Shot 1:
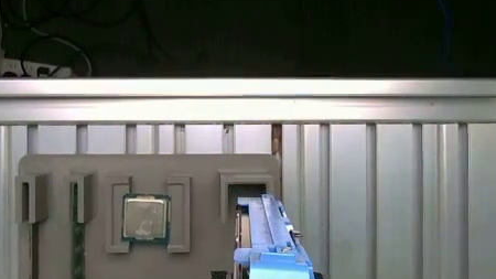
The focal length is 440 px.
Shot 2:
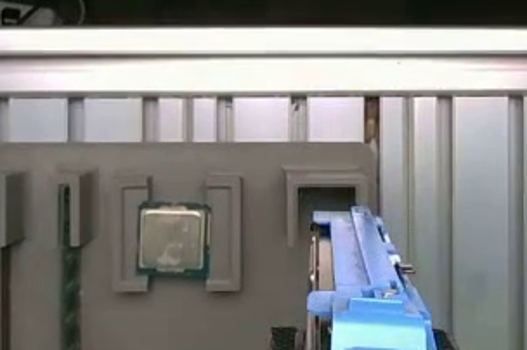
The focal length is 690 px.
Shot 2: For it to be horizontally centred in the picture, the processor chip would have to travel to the right.
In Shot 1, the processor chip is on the left.
